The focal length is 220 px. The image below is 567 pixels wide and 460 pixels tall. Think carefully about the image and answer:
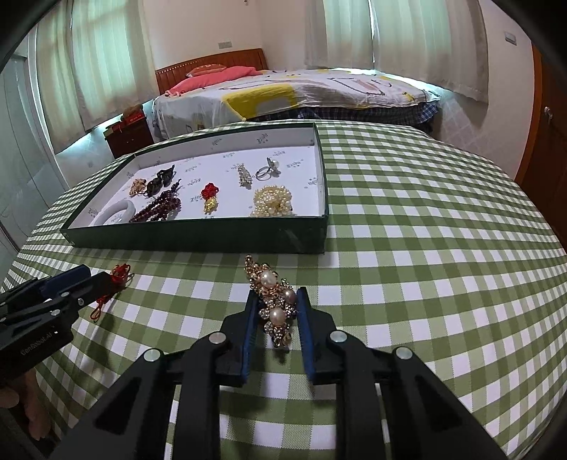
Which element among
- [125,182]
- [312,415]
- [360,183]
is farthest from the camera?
[125,182]

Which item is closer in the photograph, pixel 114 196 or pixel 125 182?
pixel 114 196

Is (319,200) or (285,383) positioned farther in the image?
(319,200)

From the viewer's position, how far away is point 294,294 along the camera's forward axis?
120mm

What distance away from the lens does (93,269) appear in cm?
17.3

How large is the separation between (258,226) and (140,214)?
0.159m

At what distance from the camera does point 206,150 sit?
1.027ft

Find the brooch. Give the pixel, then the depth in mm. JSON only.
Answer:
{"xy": [275, 304], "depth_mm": 112}

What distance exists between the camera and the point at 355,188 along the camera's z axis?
0.209m

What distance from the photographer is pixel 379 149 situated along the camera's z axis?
0.914 feet

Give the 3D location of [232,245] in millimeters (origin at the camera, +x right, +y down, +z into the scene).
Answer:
(-32, 1, 158)

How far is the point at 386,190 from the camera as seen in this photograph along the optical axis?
0.203m

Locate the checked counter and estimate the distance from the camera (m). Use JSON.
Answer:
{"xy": [425, 265], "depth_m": 0.135}

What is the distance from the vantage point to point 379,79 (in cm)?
94.0

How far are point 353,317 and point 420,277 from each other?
0.060m

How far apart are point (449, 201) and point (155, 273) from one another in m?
0.305

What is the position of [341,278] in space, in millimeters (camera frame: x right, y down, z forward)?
(43, 23, 139)

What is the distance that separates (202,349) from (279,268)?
0.092m

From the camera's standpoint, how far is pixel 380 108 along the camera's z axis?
28.48 inches
